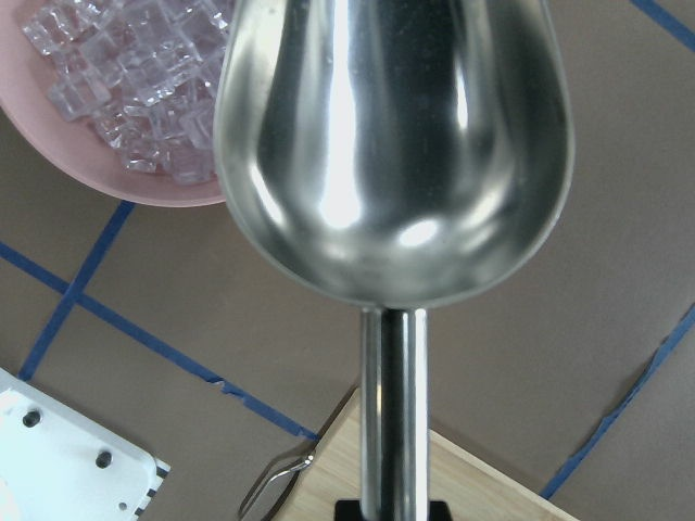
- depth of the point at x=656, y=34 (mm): 348
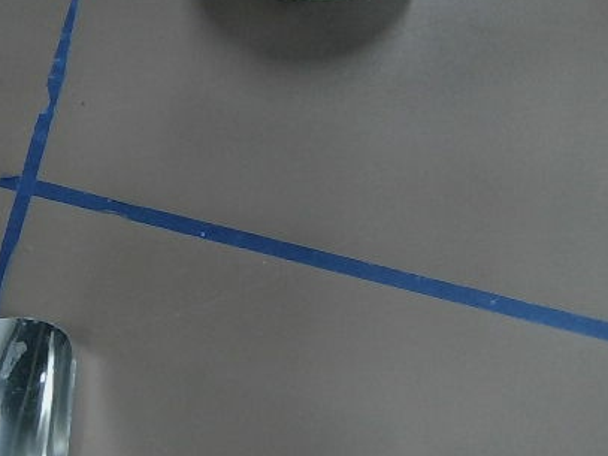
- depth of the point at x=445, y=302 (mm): 403
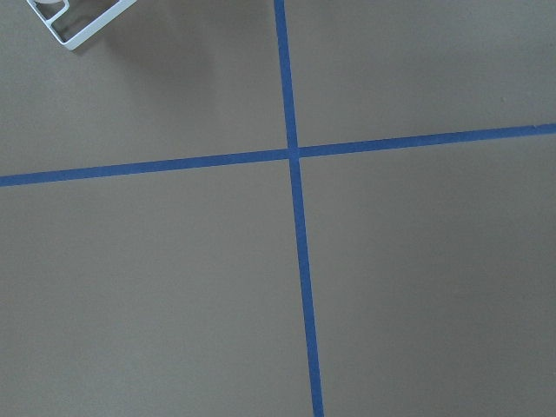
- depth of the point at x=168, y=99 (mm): 386
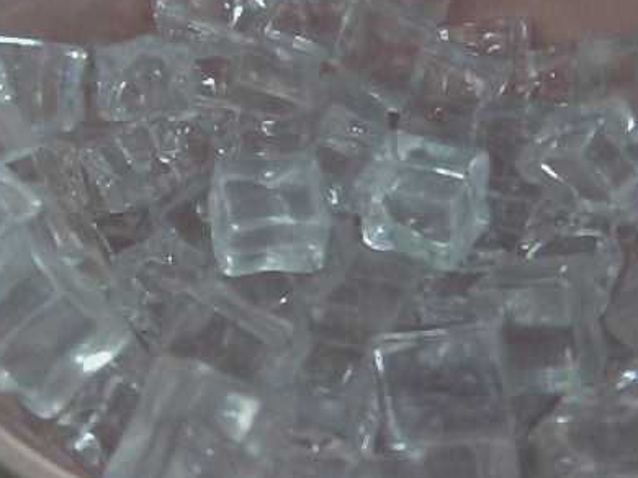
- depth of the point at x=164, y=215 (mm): 174
